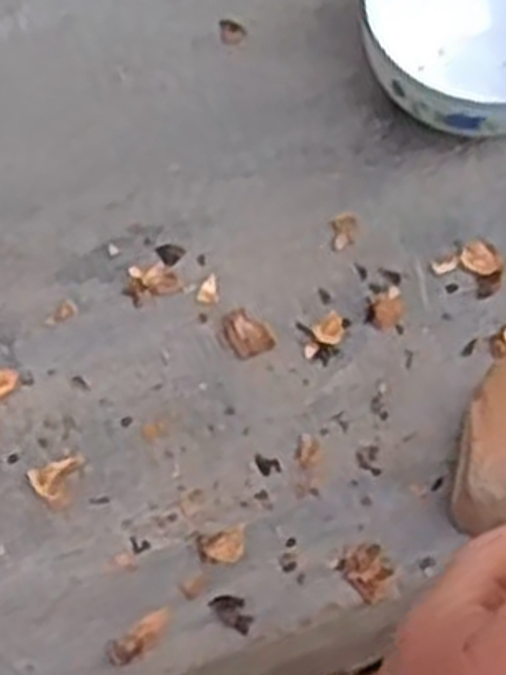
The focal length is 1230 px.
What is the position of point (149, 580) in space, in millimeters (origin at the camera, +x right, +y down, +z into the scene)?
(-54, 126, 629)

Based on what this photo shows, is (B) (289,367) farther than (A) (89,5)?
No

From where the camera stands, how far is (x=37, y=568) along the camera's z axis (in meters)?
0.632

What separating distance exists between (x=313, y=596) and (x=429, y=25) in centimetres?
34.7

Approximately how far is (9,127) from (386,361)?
27.2cm

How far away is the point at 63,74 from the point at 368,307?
24.4 centimetres

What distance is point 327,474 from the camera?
658 millimetres

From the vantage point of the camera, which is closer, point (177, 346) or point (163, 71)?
point (177, 346)

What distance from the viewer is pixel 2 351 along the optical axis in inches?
26.97

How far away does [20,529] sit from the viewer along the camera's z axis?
0.641 metres

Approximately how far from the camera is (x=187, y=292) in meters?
0.701

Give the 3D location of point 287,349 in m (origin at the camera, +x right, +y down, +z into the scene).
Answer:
(0.019, 0.007, 0.686)

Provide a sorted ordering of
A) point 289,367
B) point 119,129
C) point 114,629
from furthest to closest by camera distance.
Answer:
point 119,129 → point 289,367 → point 114,629

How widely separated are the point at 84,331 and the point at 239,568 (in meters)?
0.163

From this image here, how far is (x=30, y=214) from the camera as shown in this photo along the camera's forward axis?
72.7 cm

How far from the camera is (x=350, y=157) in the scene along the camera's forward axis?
746mm

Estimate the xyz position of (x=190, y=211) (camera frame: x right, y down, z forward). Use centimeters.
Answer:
(-3.7, -7.3, 72.4)

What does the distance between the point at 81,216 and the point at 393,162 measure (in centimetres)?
18.7

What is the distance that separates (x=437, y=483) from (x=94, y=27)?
361 mm

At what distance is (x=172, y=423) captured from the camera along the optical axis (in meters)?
0.667

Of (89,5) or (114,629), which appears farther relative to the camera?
(89,5)

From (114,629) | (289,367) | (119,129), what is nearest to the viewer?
(114,629)

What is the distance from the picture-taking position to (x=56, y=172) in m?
0.740
